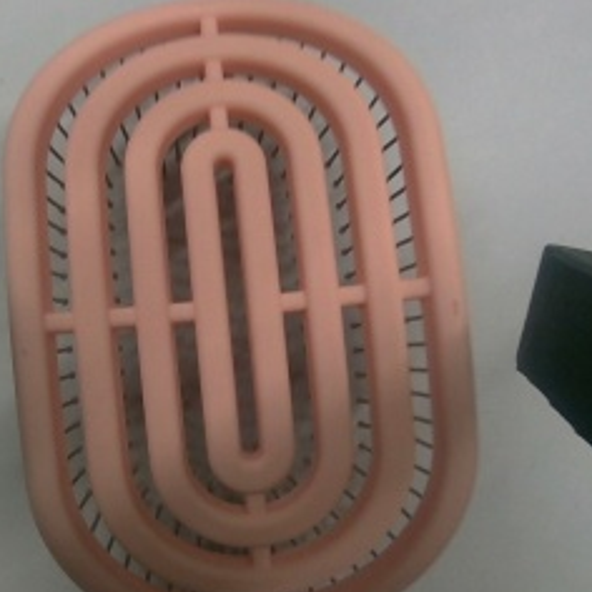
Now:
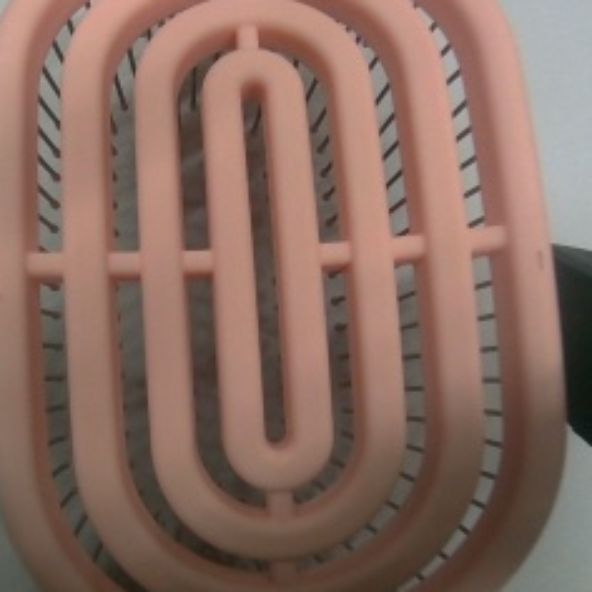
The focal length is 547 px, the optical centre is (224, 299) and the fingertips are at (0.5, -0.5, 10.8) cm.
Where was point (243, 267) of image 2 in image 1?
[218, 314]
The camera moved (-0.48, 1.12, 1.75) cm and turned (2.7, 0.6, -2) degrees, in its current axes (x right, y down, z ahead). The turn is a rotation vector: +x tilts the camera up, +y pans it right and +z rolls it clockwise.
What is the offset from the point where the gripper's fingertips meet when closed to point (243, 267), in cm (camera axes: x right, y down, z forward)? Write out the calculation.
Match in image 1: (218, 314)
Lens distortion: small
Corrected for the turn = (218, 314) rotated by (-2.7, -0.6, 2) degrees = (211, 340)
Disparity in y = 340 − 267 = 73 px
Pixels from centre = 340 − 299 = 41 px
Depth = (focal length × move down − pixels from centre × move ahead) / disparity = (547 × 1.12 − 41 × 1.75) / 73 = (612.64 − 71.75) / 73 = 540.89 / 73 = 7.4 cm
Right of the camera = (x − centre x) × depth / focal length = (243 − 224) × 7.4 / 547 = 0.3 cm
Down from the camera = (y − centre y) × depth / focal length = (267 − 299) × 7.4 / 547 = -0.4 cm
From the fingertips = (right, down, depth) − fingertips = (0.3, -0.4, 7.4) − (0.5, -0.5, 10.8) = (-0.2, 0.1, -3.4) cm
Would the fingertips close on that exact spot? maybe
